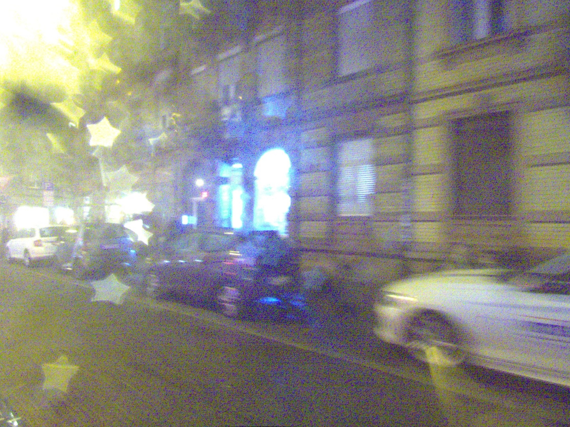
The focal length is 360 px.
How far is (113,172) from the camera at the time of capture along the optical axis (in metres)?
17.8

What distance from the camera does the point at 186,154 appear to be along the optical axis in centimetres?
1385

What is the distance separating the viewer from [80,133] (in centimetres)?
2034

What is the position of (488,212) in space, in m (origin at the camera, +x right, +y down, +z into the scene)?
(4.25, -0.01, 7.67)

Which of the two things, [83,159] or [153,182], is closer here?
[153,182]

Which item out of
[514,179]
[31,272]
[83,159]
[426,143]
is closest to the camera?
[514,179]

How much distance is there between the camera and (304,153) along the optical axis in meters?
10.5

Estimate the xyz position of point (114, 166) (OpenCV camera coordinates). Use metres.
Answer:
(-8.74, -2.34, 17.75)

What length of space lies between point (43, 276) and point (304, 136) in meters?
8.78

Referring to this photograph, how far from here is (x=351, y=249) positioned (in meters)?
9.33

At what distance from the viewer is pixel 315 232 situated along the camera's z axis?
10176 millimetres

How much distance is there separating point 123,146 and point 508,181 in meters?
16.1

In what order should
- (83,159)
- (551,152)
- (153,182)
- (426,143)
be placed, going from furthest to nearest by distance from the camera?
1. (83,159)
2. (153,182)
3. (426,143)
4. (551,152)

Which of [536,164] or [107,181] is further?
[107,181]

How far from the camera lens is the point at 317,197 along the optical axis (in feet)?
33.5

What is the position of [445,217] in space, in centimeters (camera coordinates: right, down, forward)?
(354, 10, 809)

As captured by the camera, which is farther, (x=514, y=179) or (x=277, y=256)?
(x=514, y=179)

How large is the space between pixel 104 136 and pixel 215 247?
1577cm

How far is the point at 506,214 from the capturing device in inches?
291

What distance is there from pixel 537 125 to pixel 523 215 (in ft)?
5.62

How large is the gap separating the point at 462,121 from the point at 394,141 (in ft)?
4.88

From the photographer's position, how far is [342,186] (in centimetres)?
999

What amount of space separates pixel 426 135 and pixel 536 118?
2032 mm
